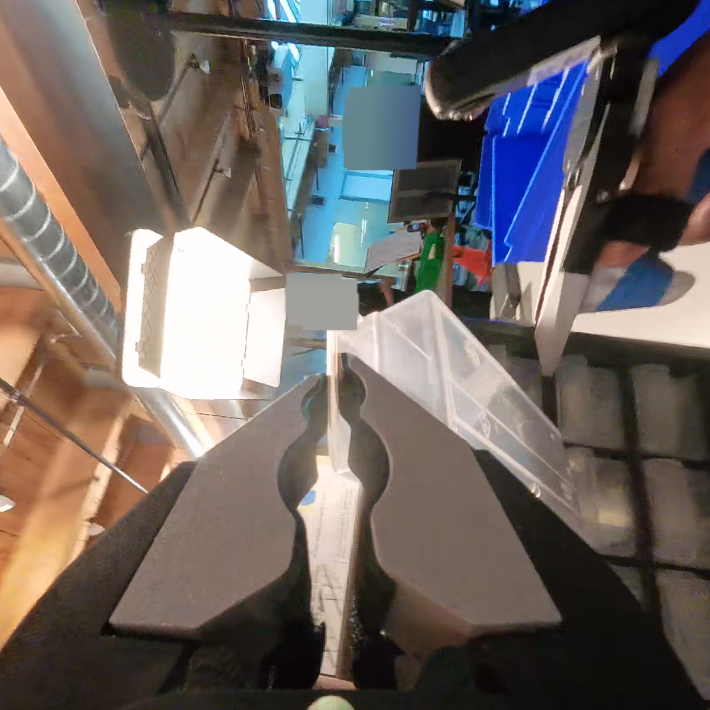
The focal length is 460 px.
point (500, 300) camera depth:
78.1 cm
z offset point (668, 532) from point (542, 556):
16.9 cm
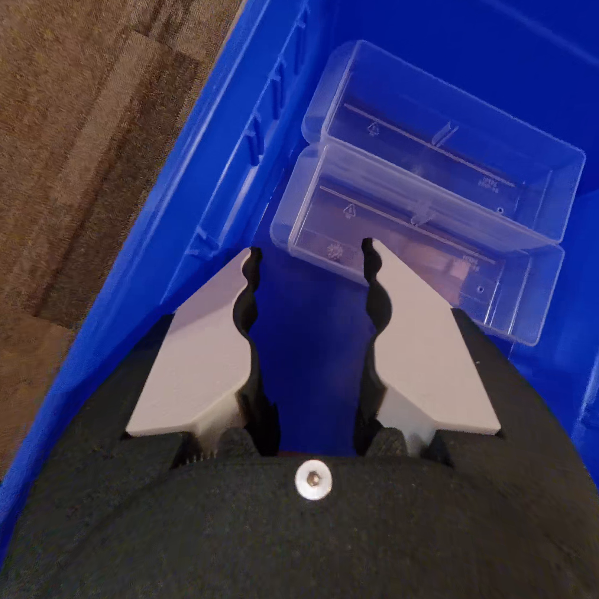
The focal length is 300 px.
point (95, 191) camera depth:
99.4 cm
z offset point (344, 334) from the blue bin at (226, 115):
9.7 cm
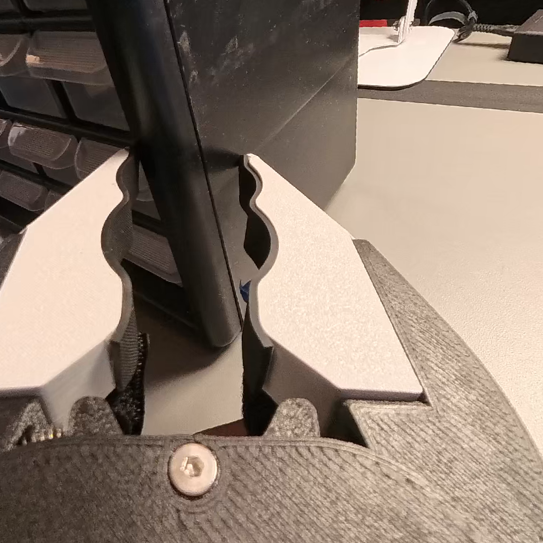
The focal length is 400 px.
point (506, 264) camera depth:
23.5 cm
z offset point (347, 110) from the cabinet at (182, 0):
14.3 cm
